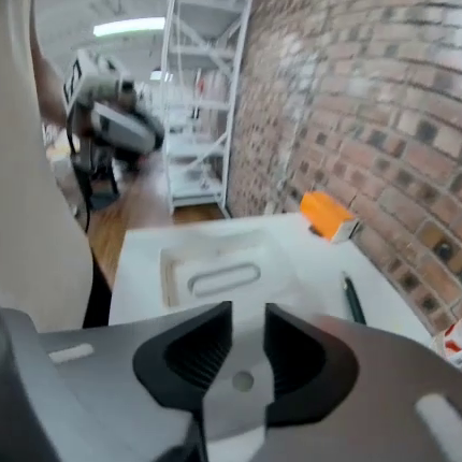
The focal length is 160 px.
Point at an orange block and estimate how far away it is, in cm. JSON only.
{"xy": [334, 222], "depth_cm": 46.8}
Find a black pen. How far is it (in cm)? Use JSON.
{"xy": [356, 311], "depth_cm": 28.6}
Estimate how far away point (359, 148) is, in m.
0.446
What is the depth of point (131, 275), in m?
0.287
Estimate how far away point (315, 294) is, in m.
0.334
